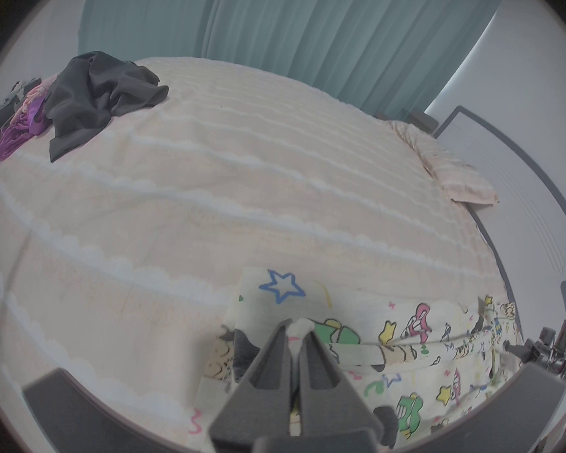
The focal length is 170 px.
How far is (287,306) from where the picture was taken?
0.303ft

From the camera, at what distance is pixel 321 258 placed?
0.471 feet

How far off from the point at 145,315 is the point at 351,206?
8.93 inches

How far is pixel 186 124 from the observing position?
0.207 metres

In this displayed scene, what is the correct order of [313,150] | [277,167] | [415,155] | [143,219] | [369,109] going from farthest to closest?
[369,109] > [415,155] > [313,150] > [277,167] > [143,219]

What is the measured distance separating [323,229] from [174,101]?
0.357 metres

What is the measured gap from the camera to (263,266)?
12.3 cm

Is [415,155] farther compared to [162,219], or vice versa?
[415,155]

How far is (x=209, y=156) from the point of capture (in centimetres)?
17.9

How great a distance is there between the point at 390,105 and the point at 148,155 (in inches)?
64.94

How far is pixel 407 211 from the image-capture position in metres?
0.258

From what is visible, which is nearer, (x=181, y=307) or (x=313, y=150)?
(x=181, y=307)

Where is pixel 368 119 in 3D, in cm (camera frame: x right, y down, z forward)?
(43.3, -56.6, 73.2)

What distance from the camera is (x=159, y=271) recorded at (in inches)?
3.87

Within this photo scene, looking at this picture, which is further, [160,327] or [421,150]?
[421,150]

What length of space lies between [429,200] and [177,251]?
1.703ft

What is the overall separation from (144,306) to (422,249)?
32.5cm

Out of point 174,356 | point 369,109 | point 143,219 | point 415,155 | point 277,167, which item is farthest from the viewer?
point 369,109

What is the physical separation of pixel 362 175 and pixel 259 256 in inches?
9.50

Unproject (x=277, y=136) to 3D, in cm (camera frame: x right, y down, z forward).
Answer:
(-1.0, -14.5, 25.6)

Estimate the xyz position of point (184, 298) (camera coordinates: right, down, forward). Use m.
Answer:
(-0.064, 0.045, 0.095)

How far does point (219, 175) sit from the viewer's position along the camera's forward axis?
166mm

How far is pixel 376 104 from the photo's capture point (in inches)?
42.19
